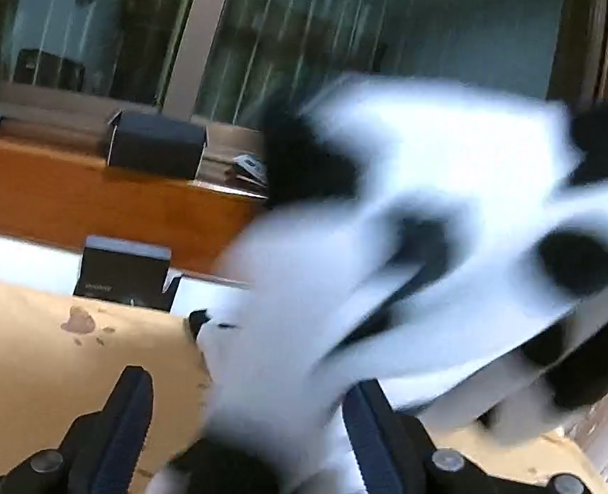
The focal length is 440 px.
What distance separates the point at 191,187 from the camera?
473mm

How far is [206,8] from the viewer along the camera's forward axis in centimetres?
50.9

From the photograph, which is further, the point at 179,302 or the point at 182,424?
the point at 179,302

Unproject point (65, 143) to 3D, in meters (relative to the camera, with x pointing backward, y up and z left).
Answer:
(-0.457, 0.127, 0.280)

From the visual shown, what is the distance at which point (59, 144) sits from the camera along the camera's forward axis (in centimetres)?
45.1

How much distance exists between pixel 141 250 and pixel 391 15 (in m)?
0.51

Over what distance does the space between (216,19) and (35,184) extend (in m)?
0.31

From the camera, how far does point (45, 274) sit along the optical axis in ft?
1.52

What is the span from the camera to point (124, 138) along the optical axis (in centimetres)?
41.0

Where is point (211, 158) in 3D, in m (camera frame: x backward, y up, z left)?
(-0.557, 0.116, 0.119)

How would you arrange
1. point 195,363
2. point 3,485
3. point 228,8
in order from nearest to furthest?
point 3,485 → point 195,363 → point 228,8

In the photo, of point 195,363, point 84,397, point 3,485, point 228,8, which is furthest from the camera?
point 228,8

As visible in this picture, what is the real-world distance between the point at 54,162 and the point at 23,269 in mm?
142

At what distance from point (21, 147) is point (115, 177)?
12.0 centimetres

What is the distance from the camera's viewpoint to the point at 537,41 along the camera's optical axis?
2.259 ft

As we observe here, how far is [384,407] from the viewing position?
9.1 centimetres

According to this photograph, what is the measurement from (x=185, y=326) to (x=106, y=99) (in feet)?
1.09

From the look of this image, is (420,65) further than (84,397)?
Yes

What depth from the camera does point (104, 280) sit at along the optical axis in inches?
18.10

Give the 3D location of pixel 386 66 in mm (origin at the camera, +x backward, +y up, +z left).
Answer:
(-634, 279, -133)

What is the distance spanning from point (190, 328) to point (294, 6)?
469 mm

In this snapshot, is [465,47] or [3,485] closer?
[3,485]

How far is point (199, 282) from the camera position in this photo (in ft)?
1.70
